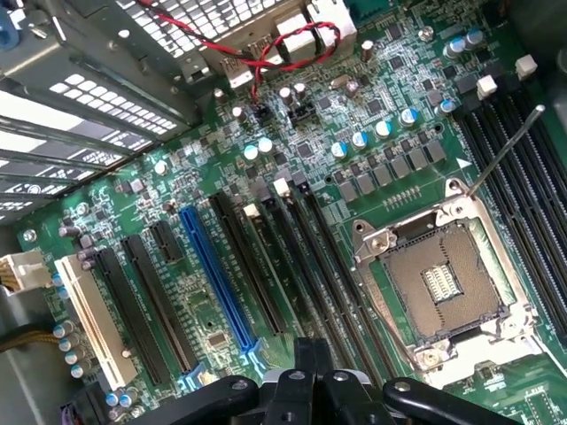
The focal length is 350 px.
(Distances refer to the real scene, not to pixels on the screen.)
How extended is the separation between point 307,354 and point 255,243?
3.64 inches

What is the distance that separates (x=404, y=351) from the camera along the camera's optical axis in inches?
7.81

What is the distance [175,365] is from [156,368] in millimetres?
12

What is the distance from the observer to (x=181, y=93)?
0.635 feet

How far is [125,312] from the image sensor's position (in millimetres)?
211

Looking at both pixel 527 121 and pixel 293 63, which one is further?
pixel 293 63

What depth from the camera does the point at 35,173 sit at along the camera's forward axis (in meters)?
0.18

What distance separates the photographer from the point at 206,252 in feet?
0.66

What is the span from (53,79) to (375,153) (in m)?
0.15

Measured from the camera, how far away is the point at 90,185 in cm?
22.0

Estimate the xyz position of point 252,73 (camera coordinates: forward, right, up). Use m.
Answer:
(0.189, -0.017, 0.078)

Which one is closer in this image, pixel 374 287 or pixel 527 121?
pixel 527 121

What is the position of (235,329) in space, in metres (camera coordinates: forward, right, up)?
(0.201, -0.027, -0.066)

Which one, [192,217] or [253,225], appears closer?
[253,225]

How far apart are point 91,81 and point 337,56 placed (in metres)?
0.12

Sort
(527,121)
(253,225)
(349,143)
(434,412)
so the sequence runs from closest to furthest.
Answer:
(434,412) → (527,121) → (253,225) → (349,143)

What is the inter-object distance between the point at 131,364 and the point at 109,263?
6.5cm

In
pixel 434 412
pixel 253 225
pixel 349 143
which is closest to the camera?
pixel 434 412

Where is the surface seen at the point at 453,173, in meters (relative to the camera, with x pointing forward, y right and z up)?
(0.194, 0.095, 0.024)

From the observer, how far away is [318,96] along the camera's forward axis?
201mm

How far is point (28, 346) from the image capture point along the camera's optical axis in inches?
8.25

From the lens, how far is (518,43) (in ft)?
0.61

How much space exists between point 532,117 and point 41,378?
0.28m
